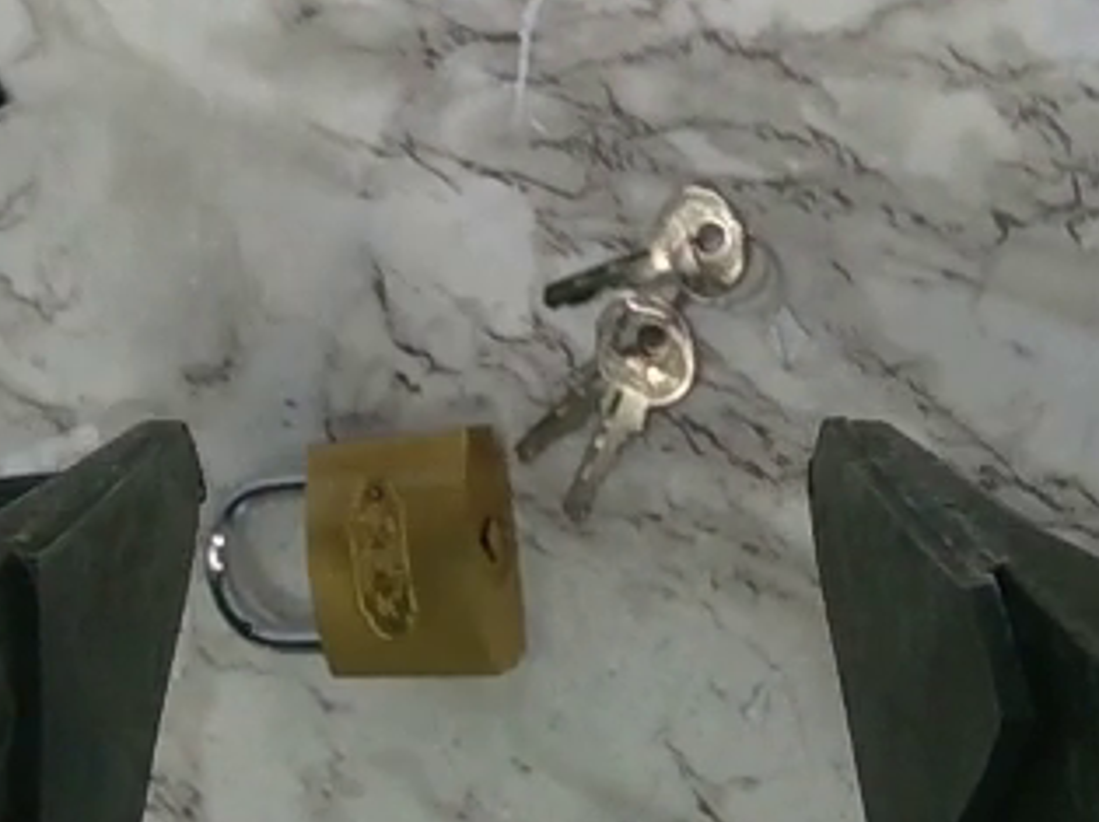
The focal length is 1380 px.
Pushing the key at column 694, row 250 over toward the brass padlock: right or left, camera view?
1. right
2. left
2.
Consider two statements: the brass padlock is to the right of the key at column 694, row 250, and the brass padlock is to the left of the key at column 694, row 250. Which statement holds, the first claim or the second claim?
1. the second claim
2. the first claim
1.
Scanning this photo from bottom to top, which do you reach first, the brass padlock or the key at column 694, row 250?
1. the key
2. the brass padlock
2.
